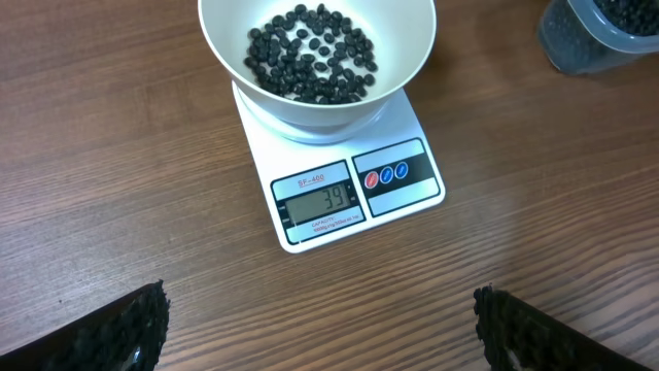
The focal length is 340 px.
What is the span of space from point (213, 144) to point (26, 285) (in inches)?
7.04

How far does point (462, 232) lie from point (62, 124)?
0.373 meters

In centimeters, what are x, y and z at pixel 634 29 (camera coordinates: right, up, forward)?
(27.8, 14.3, 30.2)

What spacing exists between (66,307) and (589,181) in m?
0.481

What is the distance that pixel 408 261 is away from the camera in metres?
0.292

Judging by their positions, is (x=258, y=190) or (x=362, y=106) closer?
(x=362, y=106)

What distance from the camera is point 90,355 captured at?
6.6 cm

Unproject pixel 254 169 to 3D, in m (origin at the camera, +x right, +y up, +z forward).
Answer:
(-0.068, 0.015, 0.301)

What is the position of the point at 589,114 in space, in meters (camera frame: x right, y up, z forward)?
(0.281, 0.077, 0.358)

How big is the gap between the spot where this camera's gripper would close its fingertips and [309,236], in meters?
0.178

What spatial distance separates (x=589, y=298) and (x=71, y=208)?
0.458 m

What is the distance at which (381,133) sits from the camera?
0.299 metres

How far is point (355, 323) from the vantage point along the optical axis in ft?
0.895

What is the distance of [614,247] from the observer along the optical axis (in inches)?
12.44

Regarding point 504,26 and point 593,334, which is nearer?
point 593,334

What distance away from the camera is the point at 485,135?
0.337 meters

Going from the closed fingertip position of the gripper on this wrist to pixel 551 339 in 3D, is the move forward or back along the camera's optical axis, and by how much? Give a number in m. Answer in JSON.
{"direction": "back", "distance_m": 0.027}

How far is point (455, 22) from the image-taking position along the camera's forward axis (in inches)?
14.82

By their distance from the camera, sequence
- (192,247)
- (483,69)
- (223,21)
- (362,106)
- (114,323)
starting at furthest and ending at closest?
(483,69)
(192,247)
(223,21)
(362,106)
(114,323)

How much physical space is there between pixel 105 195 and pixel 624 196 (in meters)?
0.490

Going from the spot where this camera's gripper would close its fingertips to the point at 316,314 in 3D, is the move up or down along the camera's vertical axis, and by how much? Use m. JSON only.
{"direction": "down", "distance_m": 0.071}

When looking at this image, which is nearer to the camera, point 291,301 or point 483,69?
point 291,301

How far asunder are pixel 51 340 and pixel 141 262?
233mm

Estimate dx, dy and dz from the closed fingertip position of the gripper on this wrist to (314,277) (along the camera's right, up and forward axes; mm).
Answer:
(-12, -43, 184)

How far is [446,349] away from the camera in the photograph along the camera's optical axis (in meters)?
0.274

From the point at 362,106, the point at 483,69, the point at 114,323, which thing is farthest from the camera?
the point at 483,69

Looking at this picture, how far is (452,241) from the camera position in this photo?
301 millimetres
